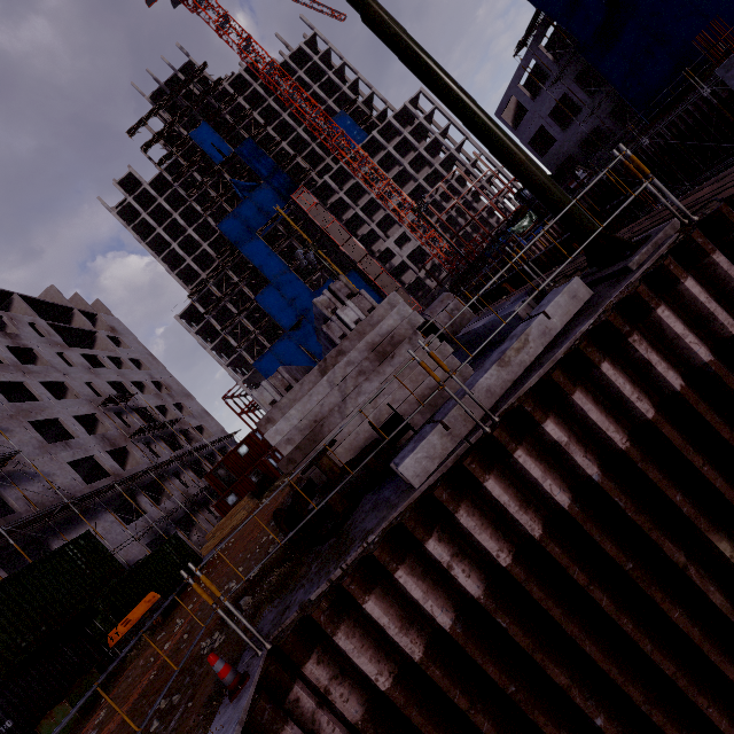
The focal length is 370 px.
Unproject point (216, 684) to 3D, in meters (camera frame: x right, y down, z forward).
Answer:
(-2.00, 4.21, 4.87)

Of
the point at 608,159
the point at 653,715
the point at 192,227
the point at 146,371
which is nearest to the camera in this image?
the point at 653,715

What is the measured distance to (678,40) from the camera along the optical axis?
22.1m

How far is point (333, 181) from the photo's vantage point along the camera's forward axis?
6869cm

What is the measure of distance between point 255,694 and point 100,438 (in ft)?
112

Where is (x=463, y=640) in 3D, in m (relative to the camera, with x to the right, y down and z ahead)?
(1.13, 3.20, 4.30)

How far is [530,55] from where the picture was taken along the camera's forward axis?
3138 centimetres

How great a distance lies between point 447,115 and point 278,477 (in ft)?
225

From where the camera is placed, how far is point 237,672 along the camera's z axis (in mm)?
4184

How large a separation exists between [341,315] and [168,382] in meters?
50.1

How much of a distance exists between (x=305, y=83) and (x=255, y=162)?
71.1 feet

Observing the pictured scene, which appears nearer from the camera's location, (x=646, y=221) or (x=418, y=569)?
(x=418, y=569)

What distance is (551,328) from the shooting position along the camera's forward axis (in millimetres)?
5484

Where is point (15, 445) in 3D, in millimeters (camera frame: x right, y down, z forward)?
(-22613, 5054, 23609)

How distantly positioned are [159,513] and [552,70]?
48774mm

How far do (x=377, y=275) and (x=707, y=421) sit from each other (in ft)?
205

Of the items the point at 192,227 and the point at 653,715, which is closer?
the point at 653,715

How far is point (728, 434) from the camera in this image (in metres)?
4.46

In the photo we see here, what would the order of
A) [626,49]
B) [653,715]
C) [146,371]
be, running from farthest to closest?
[146,371], [626,49], [653,715]

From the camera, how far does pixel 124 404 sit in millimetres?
36844

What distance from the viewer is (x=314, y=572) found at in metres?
5.31

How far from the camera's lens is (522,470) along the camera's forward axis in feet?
14.5

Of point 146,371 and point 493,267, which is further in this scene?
point 146,371
